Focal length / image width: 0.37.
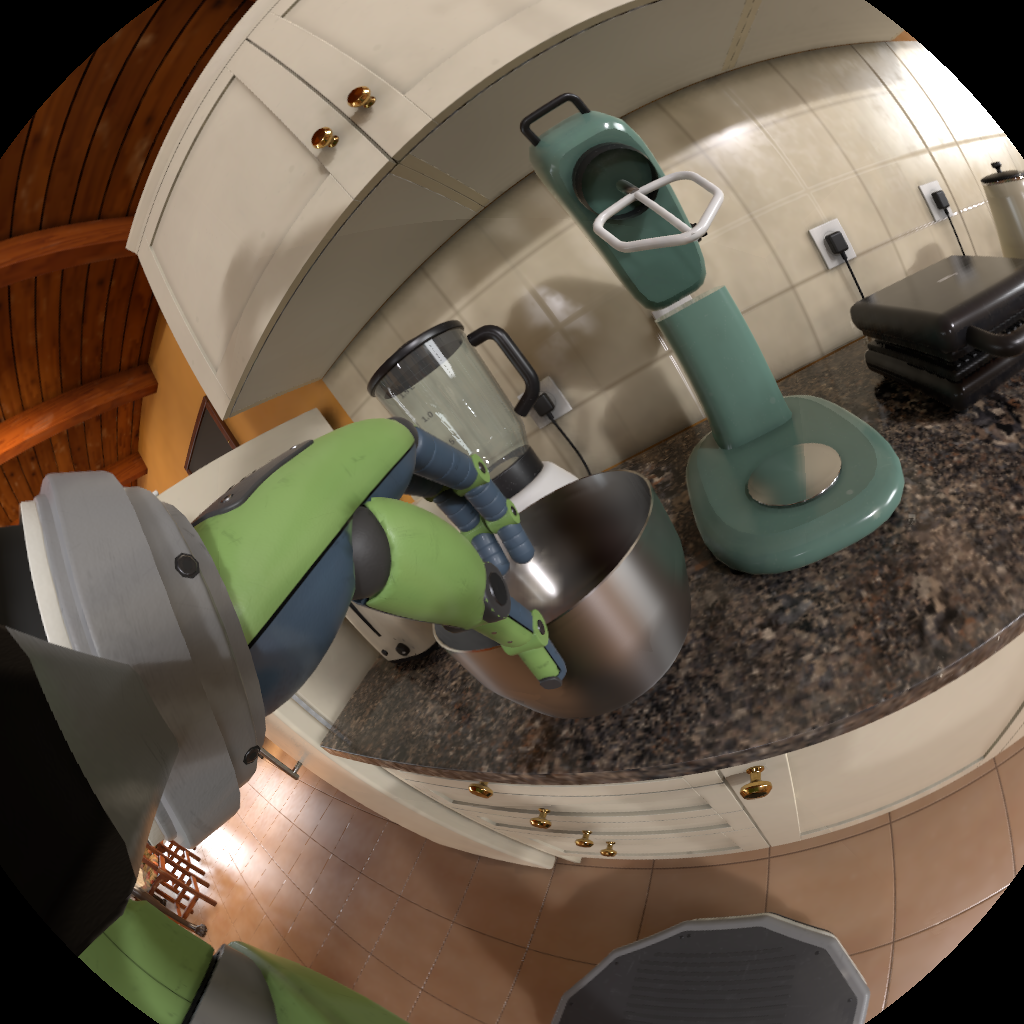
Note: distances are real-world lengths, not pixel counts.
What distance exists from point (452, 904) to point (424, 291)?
6.152 feet

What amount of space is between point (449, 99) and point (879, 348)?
63.3 cm

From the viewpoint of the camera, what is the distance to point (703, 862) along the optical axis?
0.587 metres

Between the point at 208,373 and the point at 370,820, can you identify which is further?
the point at 370,820

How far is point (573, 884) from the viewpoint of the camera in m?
0.722

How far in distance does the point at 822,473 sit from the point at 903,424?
0.175 metres

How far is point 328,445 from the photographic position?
3.34 inches

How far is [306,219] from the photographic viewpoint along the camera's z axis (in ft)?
1.158

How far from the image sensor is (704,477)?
0.425m

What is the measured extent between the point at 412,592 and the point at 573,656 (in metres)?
0.140

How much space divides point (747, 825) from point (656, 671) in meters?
0.498

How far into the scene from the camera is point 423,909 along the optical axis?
2.641 ft

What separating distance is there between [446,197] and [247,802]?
13.712 feet

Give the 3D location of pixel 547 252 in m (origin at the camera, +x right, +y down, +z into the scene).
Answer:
(0.067, -0.487, 0.585)

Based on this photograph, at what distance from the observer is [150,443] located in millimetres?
1398

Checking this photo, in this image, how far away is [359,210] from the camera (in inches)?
14.11

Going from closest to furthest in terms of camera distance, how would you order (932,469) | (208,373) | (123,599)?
(123,599), (932,469), (208,373)

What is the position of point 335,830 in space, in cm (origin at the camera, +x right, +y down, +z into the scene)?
(-98.9, 178.4, 139.4)

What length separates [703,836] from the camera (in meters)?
0.418

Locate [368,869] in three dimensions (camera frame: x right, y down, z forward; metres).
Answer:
(-0.662, 1.649, 1.073)

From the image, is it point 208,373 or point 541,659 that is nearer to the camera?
point 541,659

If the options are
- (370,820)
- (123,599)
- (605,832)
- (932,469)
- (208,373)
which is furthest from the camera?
(370,820)

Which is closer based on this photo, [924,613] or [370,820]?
[924,613]
